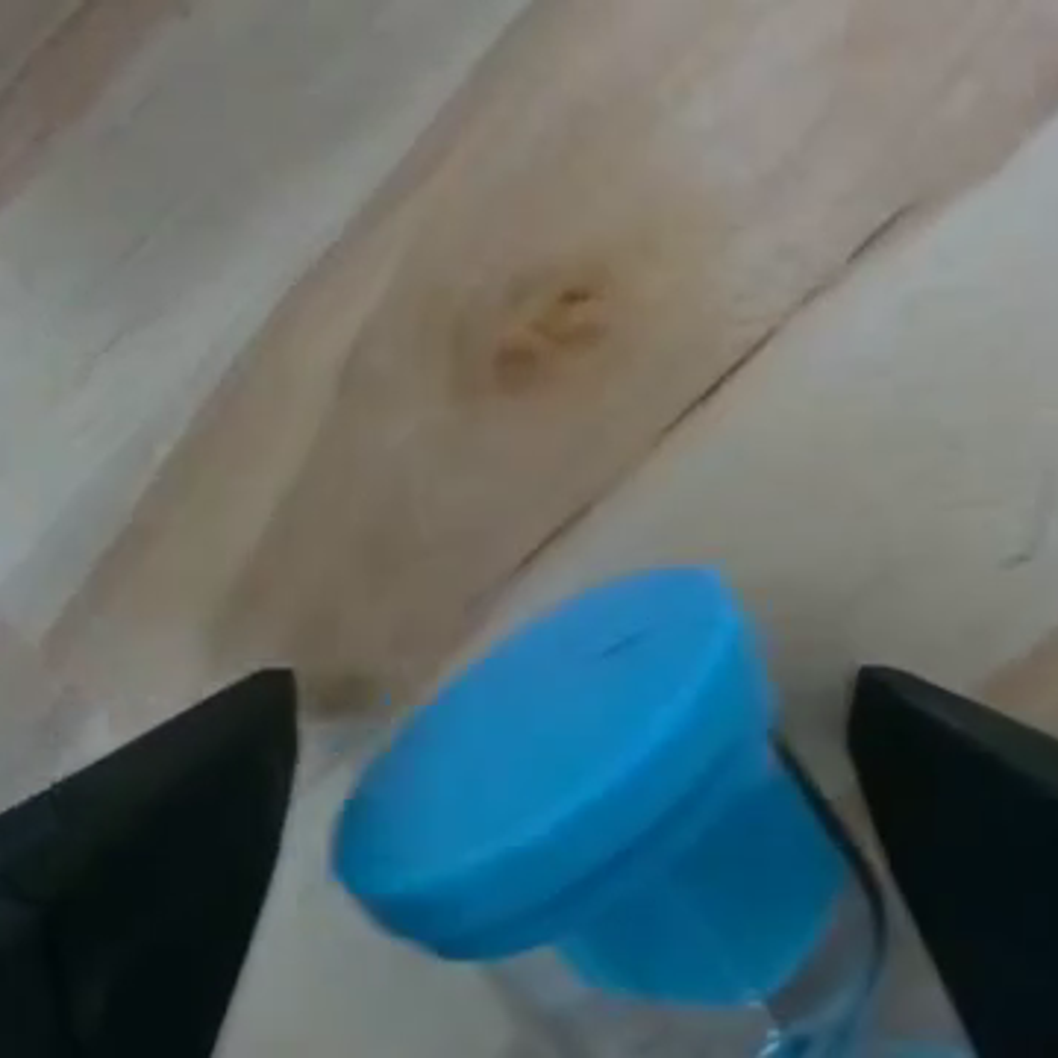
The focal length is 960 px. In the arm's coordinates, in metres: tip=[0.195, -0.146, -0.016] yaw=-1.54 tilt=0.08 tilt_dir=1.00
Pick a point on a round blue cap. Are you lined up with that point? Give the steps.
Round blue cap: pixel (559, 771)
Spot straight below the gripper: (581, 703)
Error right in the image ≈ -0.003 m
Error up in the image ≈ 0.006 m (as if seen from straight overhead; perspective puts the point's pixel below the landing spot)
Image right, in the arm's axes = (cos(yaw), sin(yaw)) = (cos(-1.54), sin(-1.54)) = (0.031, -1.000)
Image up, in the arm's axes = (-sin(yaw), cos(yaw)) = (1.000, 0.031)
Move = error right × image right + error up × image up = -0.003 × (0.031, -1.000) + 0.006 × (1.000, 0.031) = (0.006, 0.003) m
New position = tip + move = (0.195, -0.146) + (0.006, 0.003) = (0.201, -0.143) m
Length of the move = √(0.006² + 0.003²) = 0.007 m
Lined up (within 0.02 m)? 0.007 < 0.02, so yes
